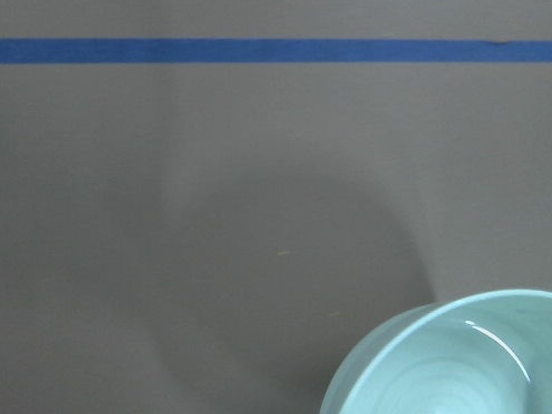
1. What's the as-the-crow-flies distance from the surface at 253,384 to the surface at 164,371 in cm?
About 4.1 centimeters.
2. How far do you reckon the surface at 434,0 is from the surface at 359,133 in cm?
About 7.2 centimeters.
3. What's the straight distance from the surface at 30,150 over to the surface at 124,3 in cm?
About 7.4 centimeters.
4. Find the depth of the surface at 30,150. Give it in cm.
About 21.8 centimeters.
